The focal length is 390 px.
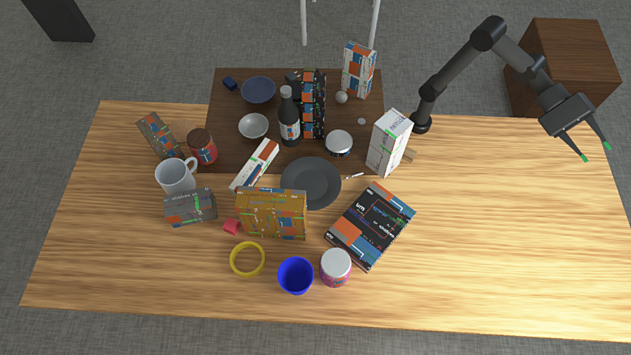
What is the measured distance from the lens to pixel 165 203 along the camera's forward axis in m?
1.03

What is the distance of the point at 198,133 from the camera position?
1.10 meters

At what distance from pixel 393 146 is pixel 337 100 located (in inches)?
13.39

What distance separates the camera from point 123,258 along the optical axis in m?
1.04

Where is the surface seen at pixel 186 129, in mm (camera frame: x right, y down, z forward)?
(-404, -150, 1232)

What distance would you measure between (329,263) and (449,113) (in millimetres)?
1397

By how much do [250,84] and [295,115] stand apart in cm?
30.5

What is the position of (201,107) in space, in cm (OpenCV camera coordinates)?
(-37.2, -22.9, 127.9)

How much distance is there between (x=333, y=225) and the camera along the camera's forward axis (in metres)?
1.05

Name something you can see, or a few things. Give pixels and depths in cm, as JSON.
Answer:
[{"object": "can", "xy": [338, 143], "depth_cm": 116.9}, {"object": "charger", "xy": [230, 84], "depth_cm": 129.1}, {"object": "jar", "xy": [334, 267], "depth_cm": 92.2}, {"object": "box", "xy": [388, 142], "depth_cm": 100.1}]

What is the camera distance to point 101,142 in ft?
3.99

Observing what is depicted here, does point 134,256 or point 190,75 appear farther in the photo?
point 190,75

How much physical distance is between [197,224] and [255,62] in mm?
1367

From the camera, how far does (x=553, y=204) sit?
1.11 m

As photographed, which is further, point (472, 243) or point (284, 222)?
point (472, 243)

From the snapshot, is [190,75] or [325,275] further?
[190,75]

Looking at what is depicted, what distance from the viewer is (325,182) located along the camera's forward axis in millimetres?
1142

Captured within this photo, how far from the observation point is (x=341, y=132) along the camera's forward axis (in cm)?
118.8
